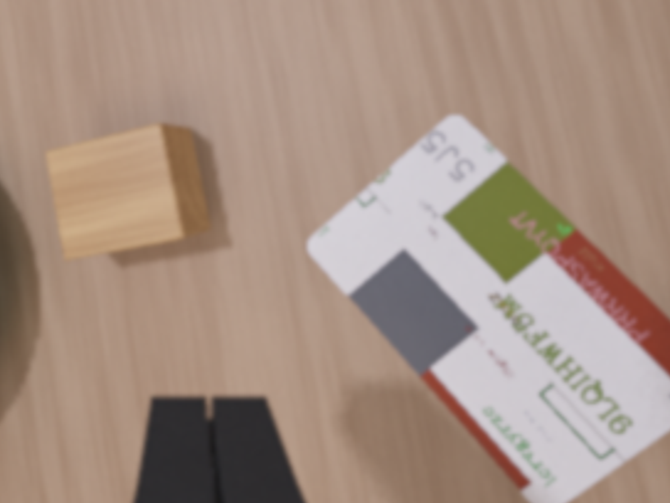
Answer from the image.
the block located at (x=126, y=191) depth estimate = 7.1 inches
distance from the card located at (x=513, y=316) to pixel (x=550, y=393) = 0.8 inches
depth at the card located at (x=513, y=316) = 7.8 inches
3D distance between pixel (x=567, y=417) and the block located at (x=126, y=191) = 4.8 inches
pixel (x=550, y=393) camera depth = 7.9 inches
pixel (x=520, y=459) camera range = 8.0 inches
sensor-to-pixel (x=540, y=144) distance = 7.6 inches
